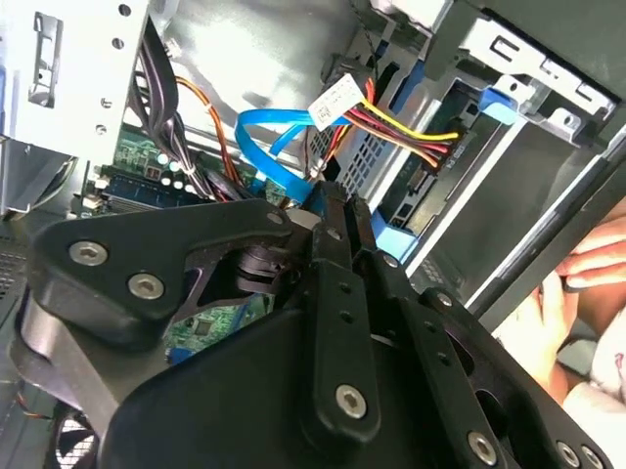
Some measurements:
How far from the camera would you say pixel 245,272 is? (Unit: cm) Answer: 11 centimetres.
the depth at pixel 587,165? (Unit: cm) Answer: 18 centimetres.
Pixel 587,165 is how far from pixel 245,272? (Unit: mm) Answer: 167 millimetres.
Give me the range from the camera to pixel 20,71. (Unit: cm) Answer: 12 centimetres.
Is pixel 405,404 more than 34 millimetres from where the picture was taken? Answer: Yes.
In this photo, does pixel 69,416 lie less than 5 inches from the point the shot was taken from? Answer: No.
